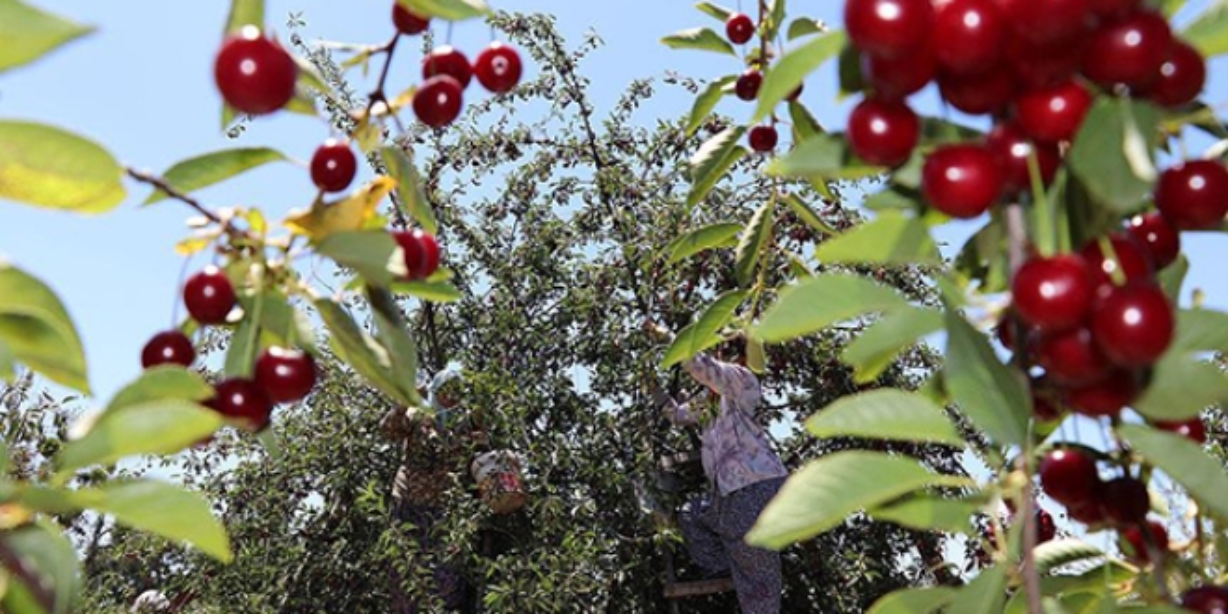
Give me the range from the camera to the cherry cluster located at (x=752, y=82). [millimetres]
approximately 943 mm
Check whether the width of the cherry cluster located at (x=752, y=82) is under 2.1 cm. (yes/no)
no
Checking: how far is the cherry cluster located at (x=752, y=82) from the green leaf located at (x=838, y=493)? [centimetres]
approximately 42 cm
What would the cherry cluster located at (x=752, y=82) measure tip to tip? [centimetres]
approximately 8 cm
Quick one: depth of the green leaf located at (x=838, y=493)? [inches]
approximately 22 in
